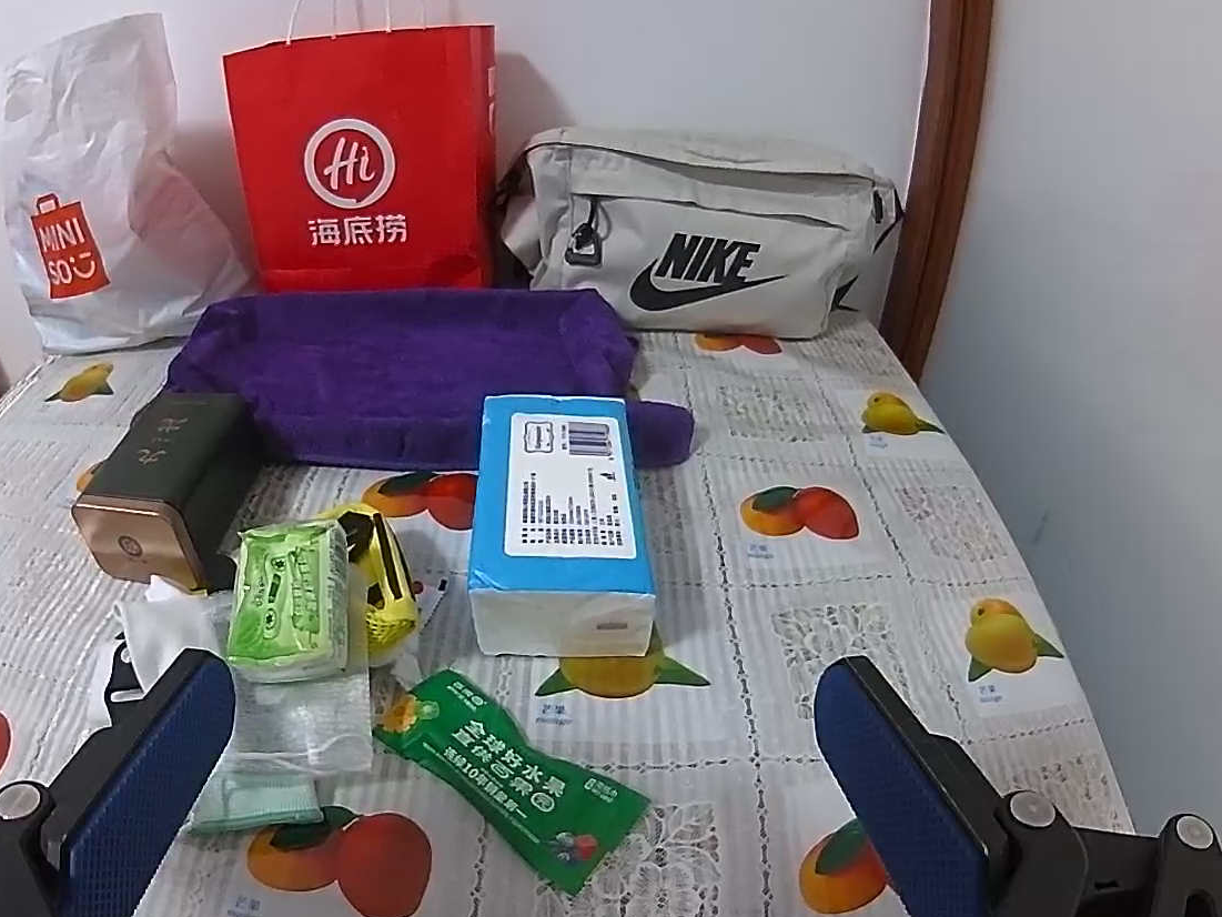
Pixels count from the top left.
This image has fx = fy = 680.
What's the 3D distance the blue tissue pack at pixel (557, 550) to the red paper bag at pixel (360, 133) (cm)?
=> 41.9 centimetres
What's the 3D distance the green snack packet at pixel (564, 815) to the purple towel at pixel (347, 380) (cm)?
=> 39.2 centimetres
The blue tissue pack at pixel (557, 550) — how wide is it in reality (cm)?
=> 8.6 centimetres
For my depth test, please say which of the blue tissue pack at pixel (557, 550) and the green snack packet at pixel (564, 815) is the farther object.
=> the blue tissue pack
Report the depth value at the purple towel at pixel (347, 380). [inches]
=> 21.6 inches
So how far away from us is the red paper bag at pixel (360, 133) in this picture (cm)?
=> 53.4 centimetres
